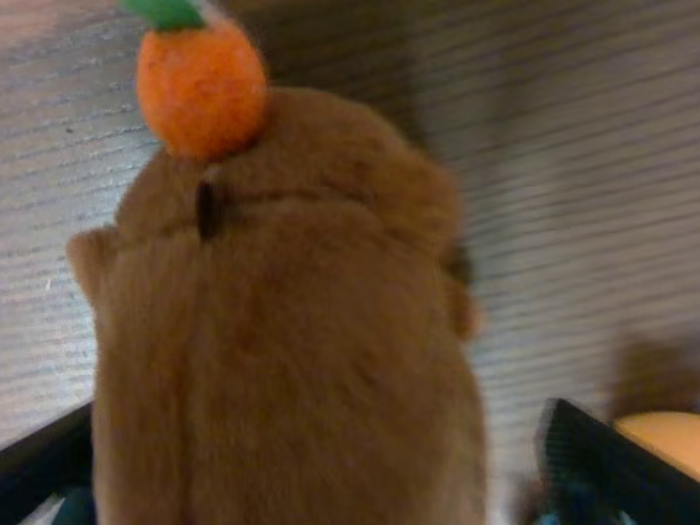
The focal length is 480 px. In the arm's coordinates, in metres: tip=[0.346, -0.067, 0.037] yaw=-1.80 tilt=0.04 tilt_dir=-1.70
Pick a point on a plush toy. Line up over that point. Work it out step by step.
Plush toy: at (289, 407)
Where the gripper would land: (326, 307)
Error right in the image ≈ -0.007 m
Error up in the image ≈ 0.028 m, after correcting for the viewing angle (in raw pixels, the point is below the landing spot)
Image right, in the arm's axes = (cos(yaw), sin(yaw)) = (cos(-1.80), sin(-1.80)) = (-0.227, -0.974)
Image up, in the arm's axes = (-sin(yaw), cos(yaw)) = (0.974, -0.227)
Move = error right * image right + error up * image up = -0.007 * (-0.227, -0.974) + 0.028 * (0.974, -0.227) = (0.029, 0.000) m
New position = tip + move = (0.346, -0.067) + (0.029, 0.000) = (0.375, -0.067) m
Distance to move = sqrt(0.029^2 + 0.000^2) = 0.029 m
Lined up to begin with (within 0.02 m)? 0.029 >= 0.02, so no
